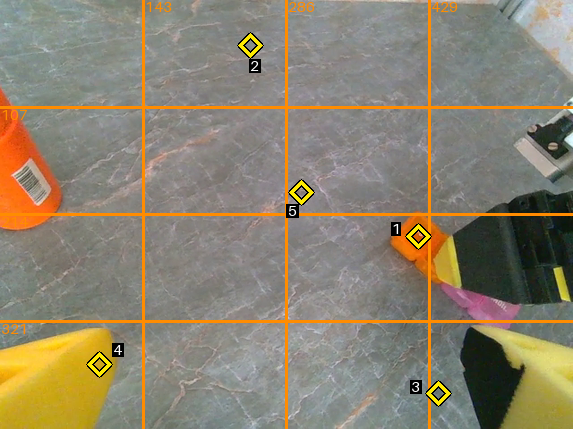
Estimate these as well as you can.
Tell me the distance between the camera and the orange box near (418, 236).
30.9 centimetres
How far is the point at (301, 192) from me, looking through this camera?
33.6 centimetres
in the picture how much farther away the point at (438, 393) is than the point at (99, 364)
17.6 centimetres
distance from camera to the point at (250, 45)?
43.8 centimetres
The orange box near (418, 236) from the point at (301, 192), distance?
11.2 centimetres
